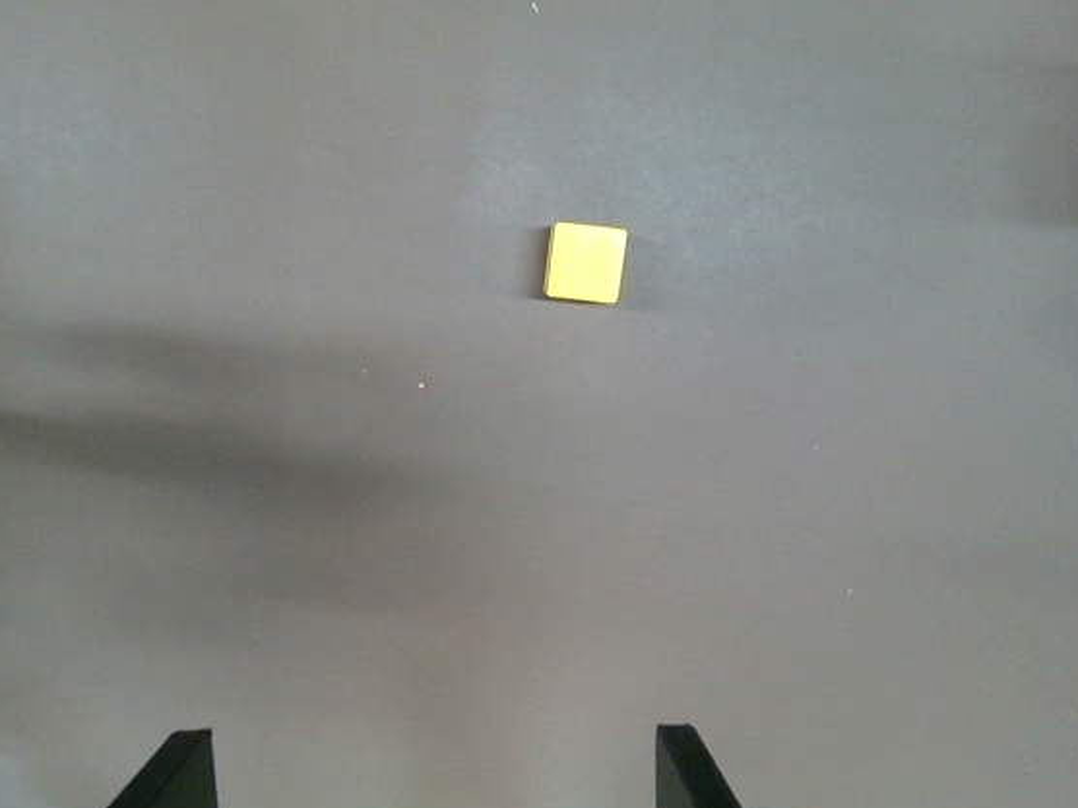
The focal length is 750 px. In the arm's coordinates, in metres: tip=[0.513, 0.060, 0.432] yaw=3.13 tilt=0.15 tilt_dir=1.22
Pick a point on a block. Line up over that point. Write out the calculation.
Block: at (586, 262)
Going straight down, the gripper lands at: (493, 401)
Error right in the image ≈ 0.065 m
Error up in the image ≈ 0.104 m
Image right, in the arm's axes = (cos(yaw), sin(yaw)) = (cos(3.13), sin(3.13)) = (-1.000, 0.012)
Image up, in the arm's axes = (-sin(yaw), cos(yaw)) = (-0.012, -1.000)
Move = error right × image right + error up × image up = 0.065 × (-1.000, 0.012) + 0.104 × (-0.012, -1.000) = (-0.066, -0.103) m
Goal = tip + move = (0.513, 0.060) + (-0.066, -0.103) = (0.447, -0.043) m
Length of the move = √((-0.066)² + (-0.103)²) = 0.122 m
Lined up already (within 0.02 m)? 0.122 ≥ 0.02, so no
